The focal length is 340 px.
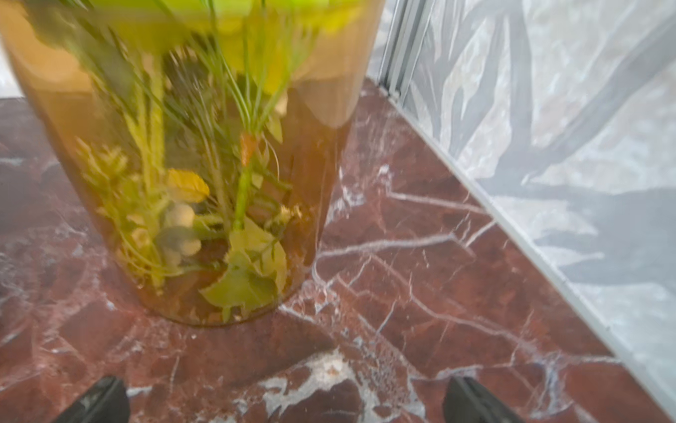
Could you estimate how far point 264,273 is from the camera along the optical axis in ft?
0.58

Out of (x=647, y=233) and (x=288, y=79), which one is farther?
(x=647, y=233)

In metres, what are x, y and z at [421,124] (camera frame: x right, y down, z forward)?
(0.113, -0.115, 0.494)

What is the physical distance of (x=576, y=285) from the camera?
1.098 feet

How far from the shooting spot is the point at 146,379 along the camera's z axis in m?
0.17

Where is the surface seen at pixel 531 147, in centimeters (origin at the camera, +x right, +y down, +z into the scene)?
(18.1, -5.8, 35.5)

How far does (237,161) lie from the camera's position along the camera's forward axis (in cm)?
12.0

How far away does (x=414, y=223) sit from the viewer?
0.29 metres

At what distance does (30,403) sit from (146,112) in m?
0.16

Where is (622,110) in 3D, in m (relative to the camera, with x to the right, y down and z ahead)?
(0.208, -0.071, 0.286)

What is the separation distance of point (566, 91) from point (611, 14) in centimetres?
5.6

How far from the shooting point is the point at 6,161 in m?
0.25

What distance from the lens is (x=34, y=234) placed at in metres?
0.21

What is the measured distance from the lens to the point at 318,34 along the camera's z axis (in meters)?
0.10

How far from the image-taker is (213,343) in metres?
0.19

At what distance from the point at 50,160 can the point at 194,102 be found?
0.26m

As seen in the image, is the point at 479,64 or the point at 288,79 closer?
the point at 288,79

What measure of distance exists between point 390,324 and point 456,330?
0.138 ft

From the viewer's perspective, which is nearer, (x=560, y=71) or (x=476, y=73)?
(x=560, y=71)

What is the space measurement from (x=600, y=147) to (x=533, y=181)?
2.43 inches

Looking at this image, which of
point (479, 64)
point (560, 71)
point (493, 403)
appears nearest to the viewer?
point (493, 403)

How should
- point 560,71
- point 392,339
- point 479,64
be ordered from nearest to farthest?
point 392,339, point 560,71, point 479,64

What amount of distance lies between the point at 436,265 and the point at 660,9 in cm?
21.7
